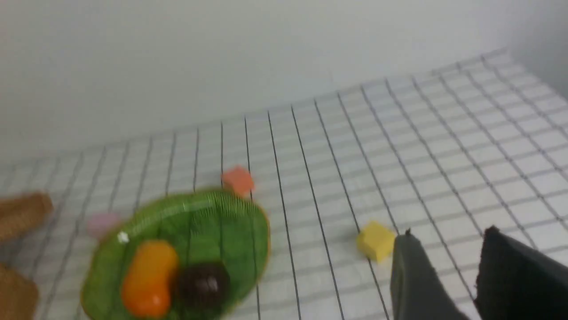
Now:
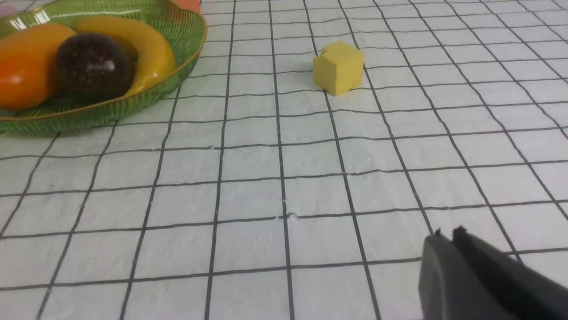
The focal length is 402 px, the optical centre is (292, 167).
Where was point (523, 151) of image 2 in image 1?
hidden
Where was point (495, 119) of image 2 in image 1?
hidden
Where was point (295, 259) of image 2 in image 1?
out of view
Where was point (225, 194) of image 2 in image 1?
out of view
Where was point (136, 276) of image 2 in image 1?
out of view
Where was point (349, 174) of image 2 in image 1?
out of view
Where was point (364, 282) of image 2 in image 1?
out of view
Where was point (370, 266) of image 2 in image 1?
out of view
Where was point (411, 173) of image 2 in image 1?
out of view
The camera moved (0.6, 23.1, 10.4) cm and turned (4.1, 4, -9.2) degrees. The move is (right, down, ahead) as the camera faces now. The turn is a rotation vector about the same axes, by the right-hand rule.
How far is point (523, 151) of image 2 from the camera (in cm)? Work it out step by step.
In image 1: hidden, so can't triangulate
Estimated depth ≈ 31.4 cm
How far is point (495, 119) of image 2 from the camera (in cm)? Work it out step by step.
In image 1: hidden, so can't triangulate
Estimated depth ≈ 34.4 cm
